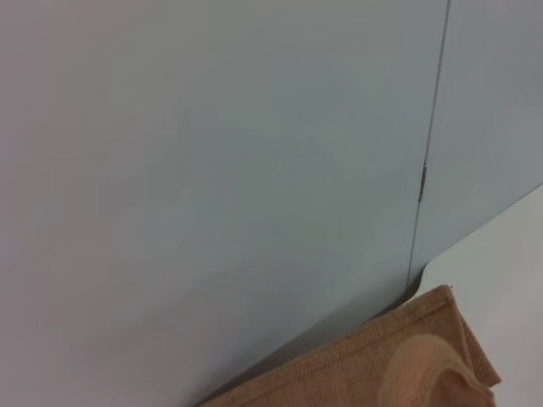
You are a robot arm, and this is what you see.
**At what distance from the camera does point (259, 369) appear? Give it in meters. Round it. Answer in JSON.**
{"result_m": 0.50}

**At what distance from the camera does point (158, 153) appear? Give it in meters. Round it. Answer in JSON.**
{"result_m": 0.30}

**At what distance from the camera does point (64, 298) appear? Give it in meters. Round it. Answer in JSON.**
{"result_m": 0.32}

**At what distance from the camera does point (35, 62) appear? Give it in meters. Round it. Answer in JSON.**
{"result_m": 0.24}

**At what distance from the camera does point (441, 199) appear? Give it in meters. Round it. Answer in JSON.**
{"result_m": 0.54}

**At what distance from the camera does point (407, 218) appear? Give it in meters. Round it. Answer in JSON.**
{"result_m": 0.52}

